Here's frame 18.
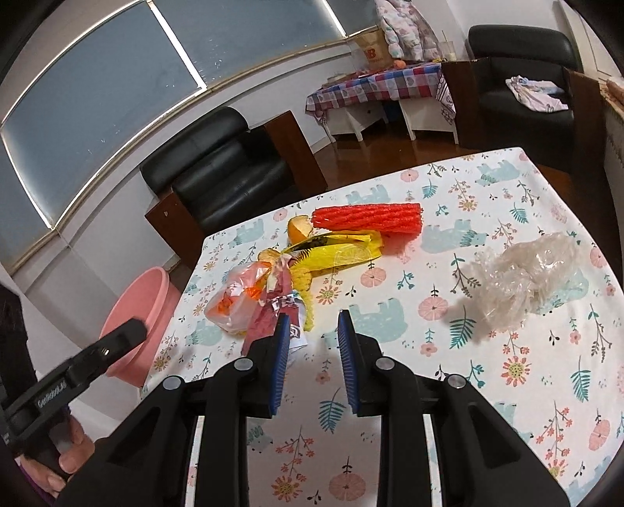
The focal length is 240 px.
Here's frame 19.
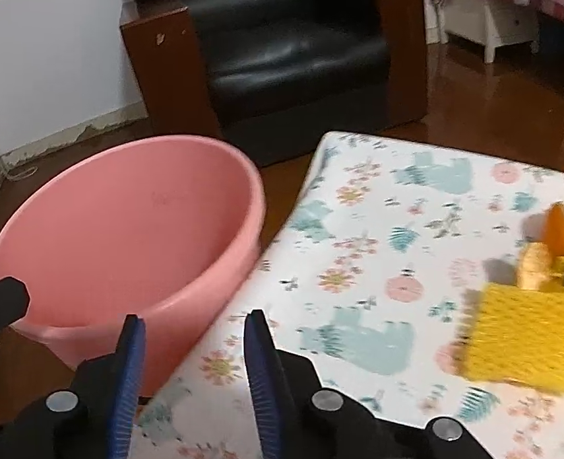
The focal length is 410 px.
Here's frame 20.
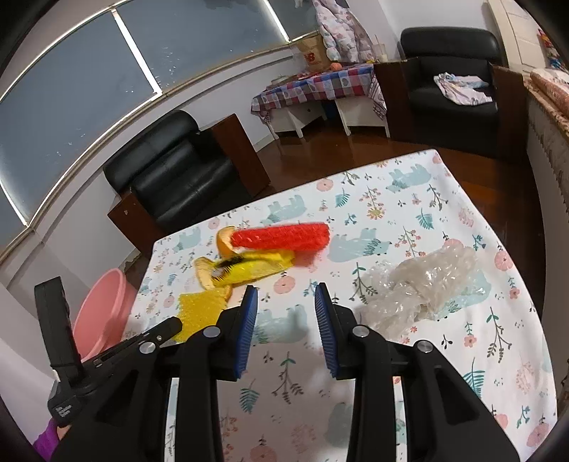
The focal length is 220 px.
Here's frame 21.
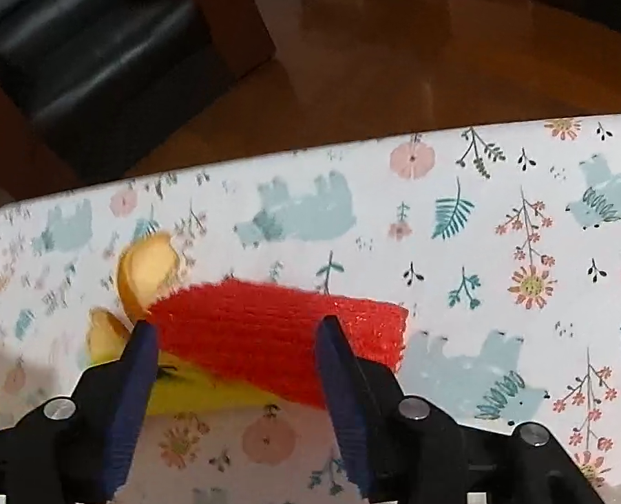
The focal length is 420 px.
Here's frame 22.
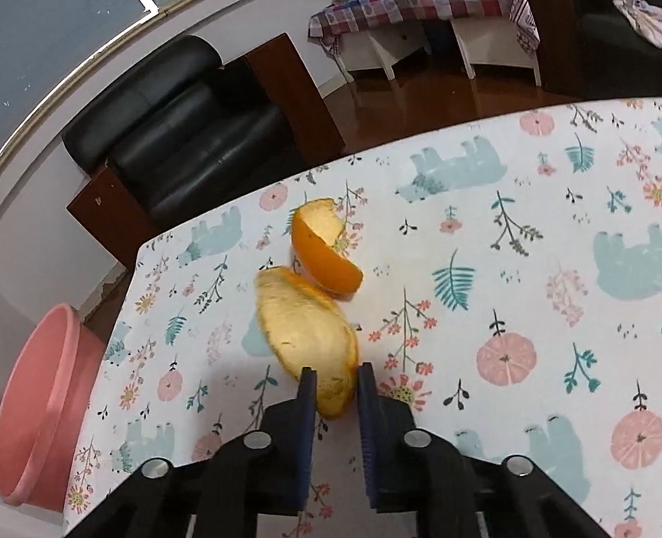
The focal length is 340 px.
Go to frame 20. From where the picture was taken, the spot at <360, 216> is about 0.237m away.
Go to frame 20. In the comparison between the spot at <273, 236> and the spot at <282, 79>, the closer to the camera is the spot at <273, 236>.
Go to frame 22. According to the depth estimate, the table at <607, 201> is 0.121m from the camera.
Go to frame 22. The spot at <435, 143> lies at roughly 0.190m from the camera.
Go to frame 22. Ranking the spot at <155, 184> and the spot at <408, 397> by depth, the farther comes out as the spot at <155, 184>.
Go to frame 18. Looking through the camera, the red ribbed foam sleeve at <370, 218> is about 0.185m away.
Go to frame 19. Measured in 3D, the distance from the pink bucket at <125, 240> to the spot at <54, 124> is 1.557m.
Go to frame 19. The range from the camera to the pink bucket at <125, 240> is 0.397m.
